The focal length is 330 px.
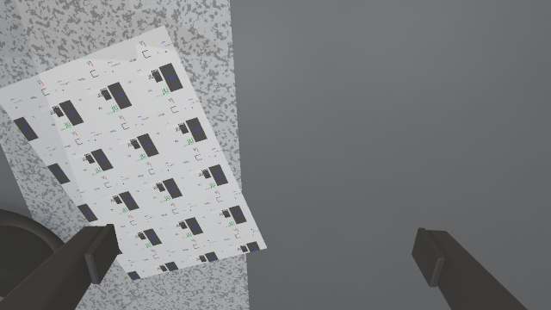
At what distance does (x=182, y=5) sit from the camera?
30.8 centimetres

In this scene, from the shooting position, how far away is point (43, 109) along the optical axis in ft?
1.180

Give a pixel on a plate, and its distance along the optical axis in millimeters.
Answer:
(22, 248), 450 millimeters

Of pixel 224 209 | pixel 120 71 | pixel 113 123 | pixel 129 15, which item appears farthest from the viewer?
pixel 224 209

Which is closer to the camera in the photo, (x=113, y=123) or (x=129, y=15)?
(x=129, y=15)

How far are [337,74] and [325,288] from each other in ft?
1.014

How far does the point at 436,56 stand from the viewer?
32.2cm

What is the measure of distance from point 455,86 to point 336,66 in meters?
0.125

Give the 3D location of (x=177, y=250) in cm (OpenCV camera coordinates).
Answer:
(-13.4, 13.0, 44.8)

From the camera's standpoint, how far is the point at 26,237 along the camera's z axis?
0.441 metres

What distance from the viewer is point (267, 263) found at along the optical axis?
0.455m

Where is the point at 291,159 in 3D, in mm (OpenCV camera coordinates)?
(18, 5, 380)

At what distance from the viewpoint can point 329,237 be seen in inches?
16.96

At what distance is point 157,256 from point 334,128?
0.300 m

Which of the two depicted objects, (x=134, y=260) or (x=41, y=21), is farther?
(x=134, y=260)

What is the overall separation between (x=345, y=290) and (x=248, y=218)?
0.188 metres

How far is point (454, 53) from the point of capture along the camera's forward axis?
32.0 cm

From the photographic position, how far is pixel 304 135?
365 millimetres
